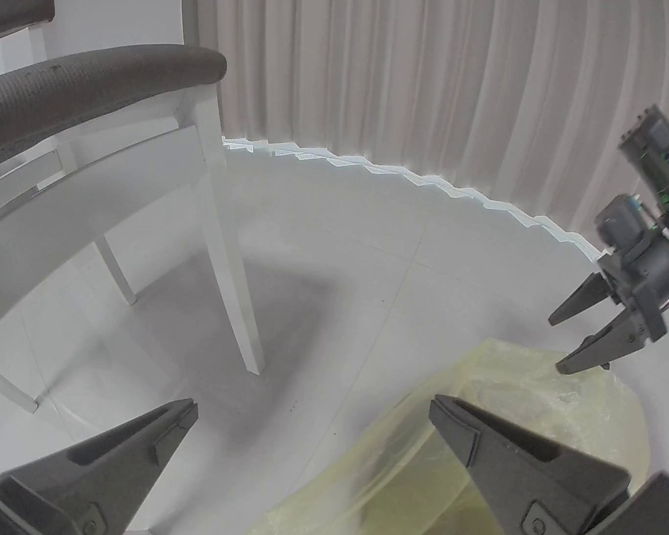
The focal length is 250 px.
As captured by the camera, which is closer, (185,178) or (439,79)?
(185,178)

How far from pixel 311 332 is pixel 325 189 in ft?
2.305

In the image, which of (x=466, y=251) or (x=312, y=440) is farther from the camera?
(x=466, y=251)

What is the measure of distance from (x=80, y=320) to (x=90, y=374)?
0.570 feet

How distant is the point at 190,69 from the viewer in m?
0.112

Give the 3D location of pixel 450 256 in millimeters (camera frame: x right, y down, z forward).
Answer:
(352, -34, 739)

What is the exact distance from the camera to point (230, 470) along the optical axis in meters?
0.284

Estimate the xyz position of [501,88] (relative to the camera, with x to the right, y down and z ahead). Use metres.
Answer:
(0.711, -0.739, 0.826)

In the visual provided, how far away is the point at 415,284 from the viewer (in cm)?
62.9

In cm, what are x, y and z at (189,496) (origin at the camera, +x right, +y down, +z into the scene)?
(-19.8, 32.9, 24.2)

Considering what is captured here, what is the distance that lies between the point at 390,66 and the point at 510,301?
1064 mm

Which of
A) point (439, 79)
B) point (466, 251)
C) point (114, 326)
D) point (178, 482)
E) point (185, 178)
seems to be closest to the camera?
point (185, 178)

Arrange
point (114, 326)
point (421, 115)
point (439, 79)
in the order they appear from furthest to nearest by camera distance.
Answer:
point (421, 115), point (439, 79), point (114, 326)

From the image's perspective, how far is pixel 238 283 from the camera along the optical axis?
0.905 feet

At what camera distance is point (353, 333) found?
50.2cm

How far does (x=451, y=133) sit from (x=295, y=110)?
84.4cm

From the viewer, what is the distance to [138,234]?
0.700m

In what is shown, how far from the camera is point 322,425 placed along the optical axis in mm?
358

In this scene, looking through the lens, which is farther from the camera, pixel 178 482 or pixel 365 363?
pixel 365 363

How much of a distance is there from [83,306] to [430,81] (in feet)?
4.901

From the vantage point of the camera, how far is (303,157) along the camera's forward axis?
1.371m

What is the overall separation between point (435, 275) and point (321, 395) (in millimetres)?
441

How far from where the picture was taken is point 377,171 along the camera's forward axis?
126.1 cm
